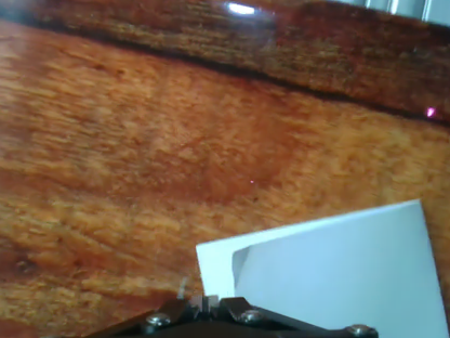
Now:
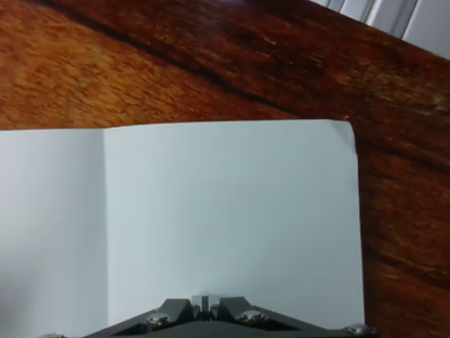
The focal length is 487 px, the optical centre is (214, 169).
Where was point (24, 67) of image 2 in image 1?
[336, 159]
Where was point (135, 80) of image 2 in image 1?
[434, 153]
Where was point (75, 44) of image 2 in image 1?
[376, 131]
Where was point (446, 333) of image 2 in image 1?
out of view
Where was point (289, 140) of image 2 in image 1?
out of view
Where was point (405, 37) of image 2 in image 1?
out of view
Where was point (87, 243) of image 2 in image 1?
[421, 302]
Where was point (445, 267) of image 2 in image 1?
out of view
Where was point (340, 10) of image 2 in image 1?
out of view
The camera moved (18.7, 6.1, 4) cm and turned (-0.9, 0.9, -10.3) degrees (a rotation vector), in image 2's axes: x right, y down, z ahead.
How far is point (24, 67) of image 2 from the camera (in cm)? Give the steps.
Match in image 1: (336, 159)
Lens distortion: small
With the camera's turn undone = (336, 159) rotated by (0.9, -0.9, 10.3) degrees = (328, 173)
Disparity in x = 328 − 24 = 304 px
Pixels from centre = 328 − 214 = 114 px
Depth = (focal length × move right − pixels from centre × move ahead) / disparity = (487 × 18.7 − 114 × 4) / 304 = (9106.9 − 456) / 304 = 8650.9 / 304 = 28.5 cm
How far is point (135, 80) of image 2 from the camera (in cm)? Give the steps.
Match in image 1: (434, 153)
Lens distortion: small
With the camera's turn undone = (434, 153) rotated by (0.9, -0.9, 10.3) degrees = (425, 184)
Disparity in x = 425 − 135 = 290 px
Pixels from centre = 425 − 214 = 211 px
Depth = (focal length × move right − pixels from centre × move ahead) / disparity = (487 × 18.7 − 211 × 4) / 290 = (9106.9 − 844) / 290 = 8262.9 / 290 = 28.5 cm
